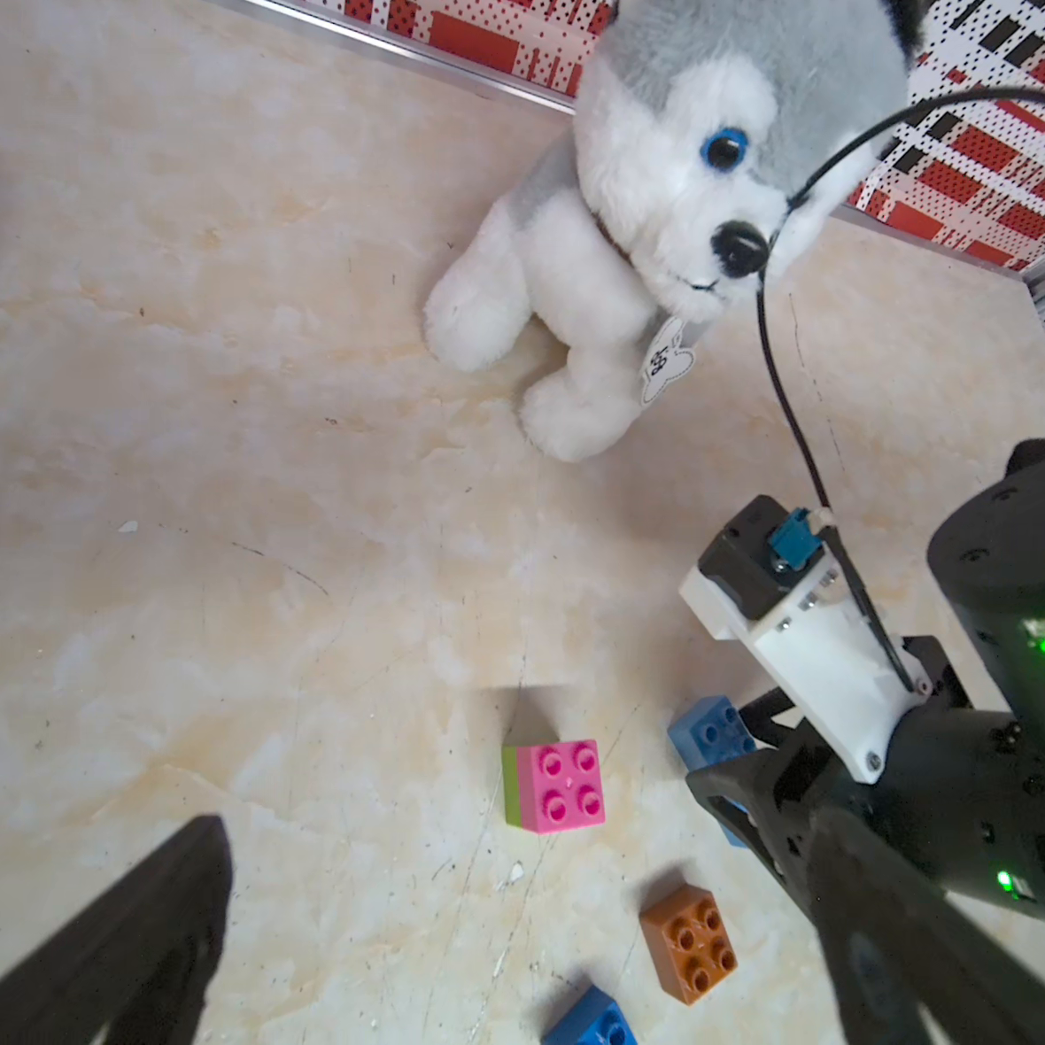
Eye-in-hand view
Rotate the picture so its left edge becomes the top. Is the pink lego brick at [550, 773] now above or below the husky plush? Above
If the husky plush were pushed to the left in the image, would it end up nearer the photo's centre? Yes
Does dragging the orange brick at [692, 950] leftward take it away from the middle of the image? No
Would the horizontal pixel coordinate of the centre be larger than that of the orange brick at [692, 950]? No
